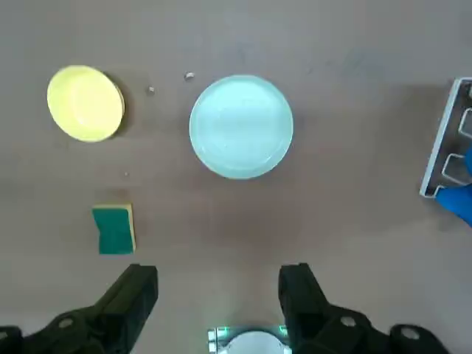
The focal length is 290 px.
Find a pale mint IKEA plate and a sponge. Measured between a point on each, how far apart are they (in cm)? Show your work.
Pale mint IKEA plate: at (241, 126), depth ~ 51.8 cm
Sponge: at (113, 228), depth ~ 56.1 cm
Difference in the image plane ~ 31.7 cm
Depth difference = 56.1 - 51.8 = 4.3 cm
Straight-line distance = sqrt(difference in the image plane**2 + depth difference**2) = sqrt(31.7**2 + 4.3**2) = 32.0 cm
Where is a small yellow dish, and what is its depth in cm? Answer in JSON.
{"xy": [85, 103], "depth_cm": 49.4}
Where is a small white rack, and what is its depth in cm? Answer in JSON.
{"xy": [442, 147], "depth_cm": 53.6}
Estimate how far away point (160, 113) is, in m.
0.511
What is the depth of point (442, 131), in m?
0.525
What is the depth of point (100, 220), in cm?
55.3
